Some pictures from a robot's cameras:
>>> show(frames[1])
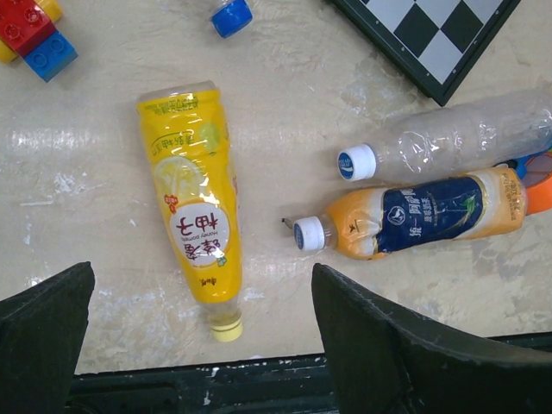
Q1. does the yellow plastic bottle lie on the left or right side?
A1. left

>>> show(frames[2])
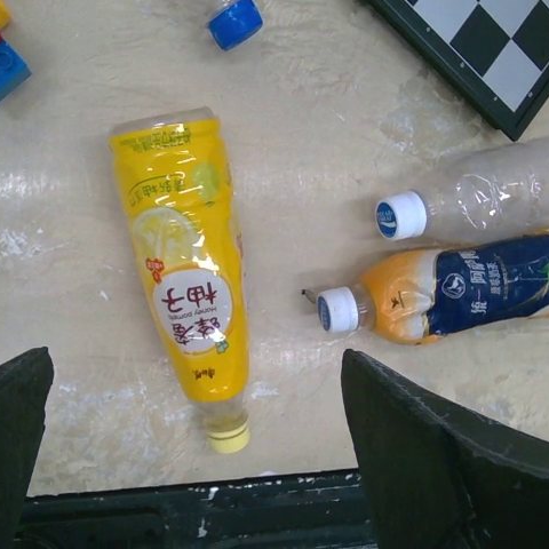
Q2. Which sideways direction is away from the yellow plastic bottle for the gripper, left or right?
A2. right

